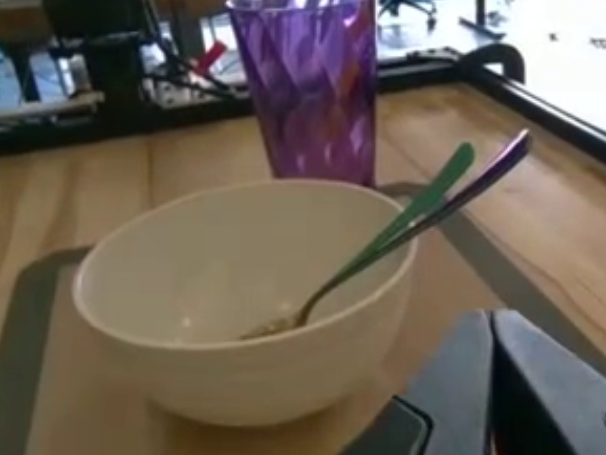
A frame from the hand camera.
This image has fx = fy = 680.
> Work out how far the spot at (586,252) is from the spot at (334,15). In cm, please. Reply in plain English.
The Euclidean distance from the spot at (586,252) to the spot at (334,15) measures 21.1 cm.
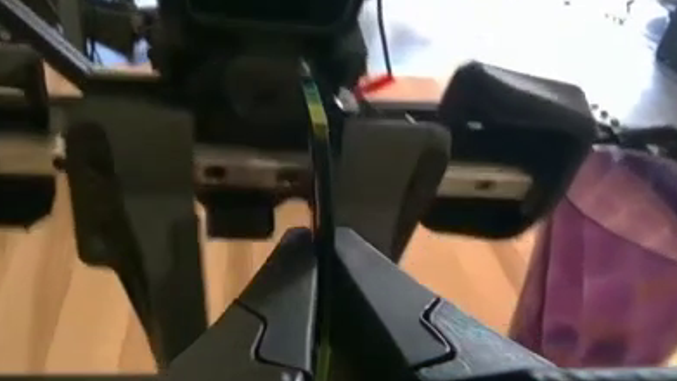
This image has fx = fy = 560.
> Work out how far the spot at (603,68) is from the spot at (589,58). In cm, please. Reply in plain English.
The Euclidean distance from the spot at (603,68) to the spot at (589,58) measures 13.0 cm.
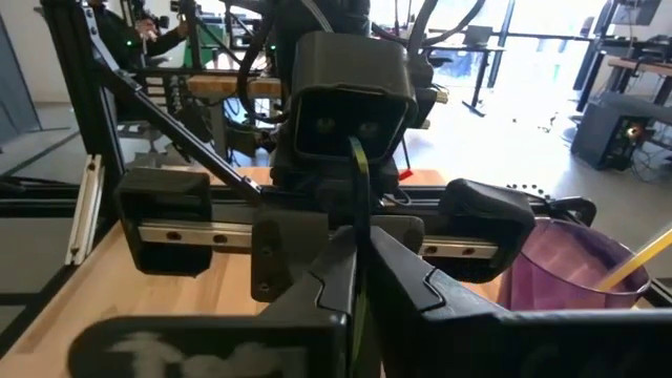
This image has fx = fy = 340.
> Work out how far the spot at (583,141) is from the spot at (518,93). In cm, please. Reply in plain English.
The Euclidean distance from the spot at (583,141) to the spot at (518,93) measures 145.7 cm.
